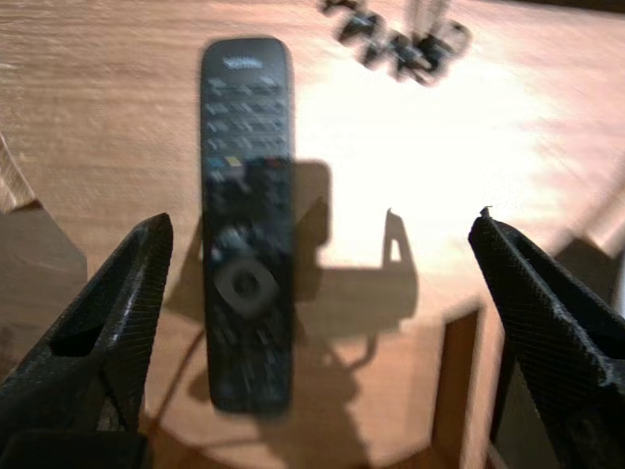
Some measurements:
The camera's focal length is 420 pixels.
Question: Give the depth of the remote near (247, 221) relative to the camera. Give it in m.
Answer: 0.211 meters

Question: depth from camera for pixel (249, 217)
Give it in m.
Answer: 0.211 meters

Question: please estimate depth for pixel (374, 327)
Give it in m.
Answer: 0.238 meters

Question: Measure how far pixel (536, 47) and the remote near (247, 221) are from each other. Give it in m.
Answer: 0.163 meters

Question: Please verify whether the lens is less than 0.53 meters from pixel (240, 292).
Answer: yes

